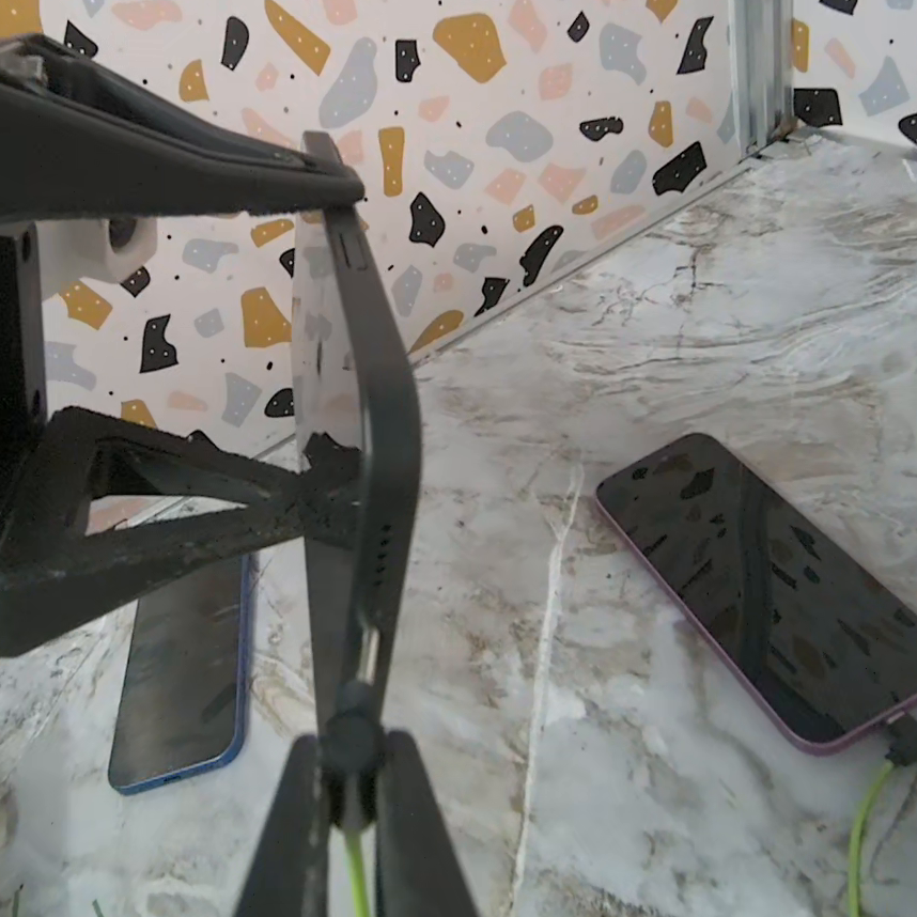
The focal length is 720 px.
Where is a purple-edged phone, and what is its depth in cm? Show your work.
Position in the image: (777, 593)
Opposite edges: (707, 640), (830, 537)
Size in pixels = √((830 − 707)² + (640 − 537)²) = 160 px
Physical size ≈ 7.1 cm
Depth = focal length × physical size ÷ size in pixels = 720 × 7.1 ÷ 160 = 31.9 cm
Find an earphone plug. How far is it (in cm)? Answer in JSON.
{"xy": [911, 737], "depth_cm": 25.7}
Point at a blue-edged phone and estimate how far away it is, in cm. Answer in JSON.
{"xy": [179, 679], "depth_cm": 38.4}
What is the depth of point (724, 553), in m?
0.33
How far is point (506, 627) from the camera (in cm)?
35.0
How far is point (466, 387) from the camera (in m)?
0.50
